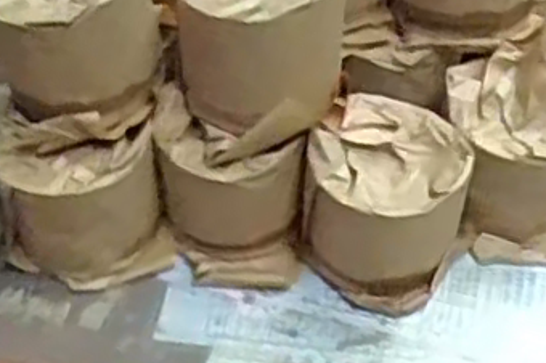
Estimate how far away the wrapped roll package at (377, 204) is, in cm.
58.8
